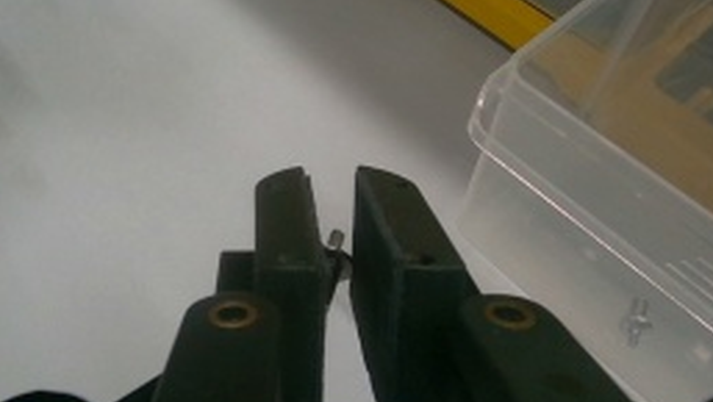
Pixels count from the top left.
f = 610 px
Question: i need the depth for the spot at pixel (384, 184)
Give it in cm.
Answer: 10.2cm.

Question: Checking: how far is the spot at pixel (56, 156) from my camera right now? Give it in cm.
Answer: 24.0cm.

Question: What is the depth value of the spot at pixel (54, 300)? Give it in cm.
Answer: 20.7cm.

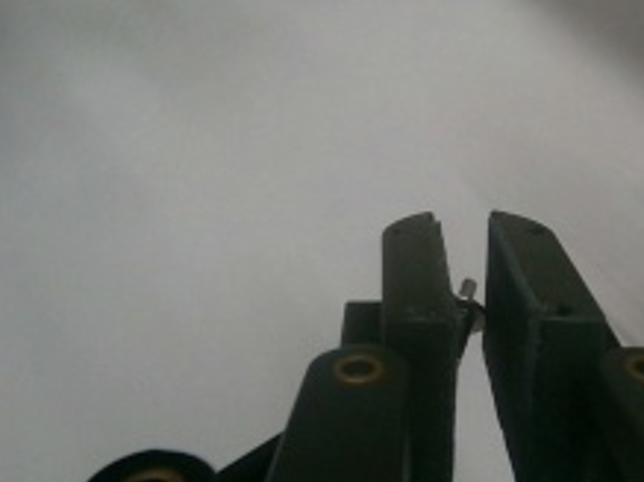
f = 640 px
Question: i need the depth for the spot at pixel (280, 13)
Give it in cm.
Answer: 24.2cm.

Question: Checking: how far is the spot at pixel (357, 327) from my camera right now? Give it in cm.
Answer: 9.3cm.

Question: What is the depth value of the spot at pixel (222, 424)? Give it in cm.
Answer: 17.5cm.

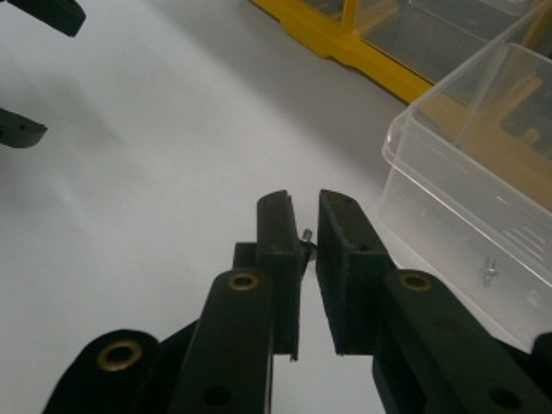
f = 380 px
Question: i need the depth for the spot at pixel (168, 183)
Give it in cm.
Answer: 25.0cm.

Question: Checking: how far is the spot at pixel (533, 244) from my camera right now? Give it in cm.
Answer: 11.9cm.

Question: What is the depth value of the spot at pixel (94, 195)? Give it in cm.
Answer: 24.6cm.

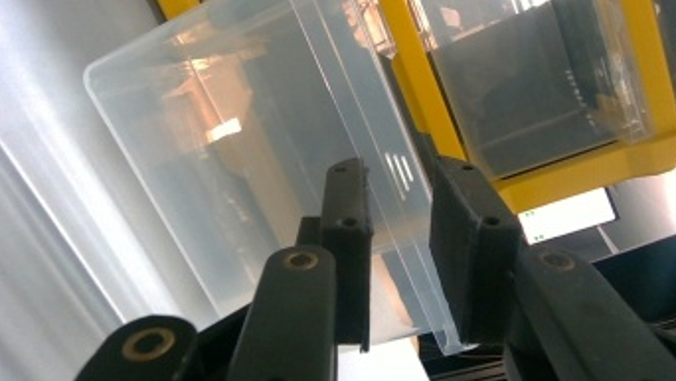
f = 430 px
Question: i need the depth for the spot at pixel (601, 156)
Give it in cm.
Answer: 19.5cm.

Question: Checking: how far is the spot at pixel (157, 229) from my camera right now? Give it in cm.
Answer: 17.6cm.

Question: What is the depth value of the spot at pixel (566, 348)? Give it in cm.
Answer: 5.4cm.

